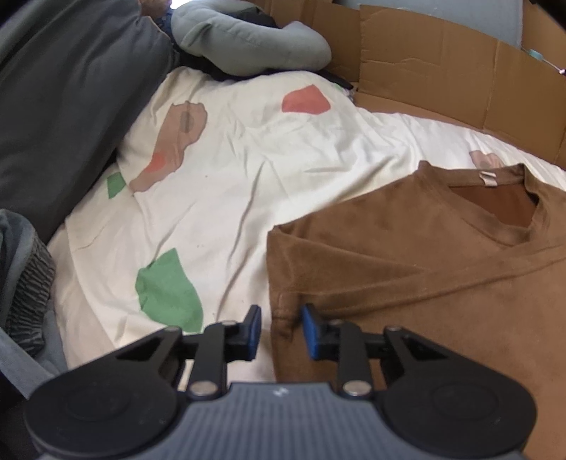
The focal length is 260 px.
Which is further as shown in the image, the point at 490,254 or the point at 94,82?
the point at 94,82

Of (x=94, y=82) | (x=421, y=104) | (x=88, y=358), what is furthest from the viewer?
(x=421, y=104)

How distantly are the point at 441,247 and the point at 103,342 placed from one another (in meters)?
0.275

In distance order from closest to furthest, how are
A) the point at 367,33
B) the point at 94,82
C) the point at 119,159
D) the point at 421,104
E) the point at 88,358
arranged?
the point at 88,358 < the point at 94,82 < the point at 119,159 < the point at 367,33 < the point at 421,104

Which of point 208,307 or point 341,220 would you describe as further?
point 341,220

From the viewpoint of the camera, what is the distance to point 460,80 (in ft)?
1.157

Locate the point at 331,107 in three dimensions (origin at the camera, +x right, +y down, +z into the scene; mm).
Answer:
(66, -186, 306)

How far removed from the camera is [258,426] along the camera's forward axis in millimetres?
45

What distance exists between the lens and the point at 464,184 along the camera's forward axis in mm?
229

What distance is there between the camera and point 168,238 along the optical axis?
20.3cm

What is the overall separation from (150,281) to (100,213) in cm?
14.8

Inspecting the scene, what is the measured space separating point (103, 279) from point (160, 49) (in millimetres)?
348

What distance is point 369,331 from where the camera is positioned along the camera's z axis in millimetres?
149

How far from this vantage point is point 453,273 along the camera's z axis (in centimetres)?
16.6

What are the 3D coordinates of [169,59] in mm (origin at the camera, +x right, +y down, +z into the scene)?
(-176, -296, 305)

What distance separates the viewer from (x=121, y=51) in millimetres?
231

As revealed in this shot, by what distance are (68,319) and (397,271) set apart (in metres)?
0.276

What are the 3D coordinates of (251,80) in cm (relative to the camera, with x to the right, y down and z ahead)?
(-4.2, -23.4, 31.1)

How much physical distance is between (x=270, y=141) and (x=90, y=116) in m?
0.240

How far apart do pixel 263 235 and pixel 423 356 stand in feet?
0.504

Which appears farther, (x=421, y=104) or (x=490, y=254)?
(x=421, y=104)

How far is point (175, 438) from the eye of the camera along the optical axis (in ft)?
0.127

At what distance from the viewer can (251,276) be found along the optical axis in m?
0.185
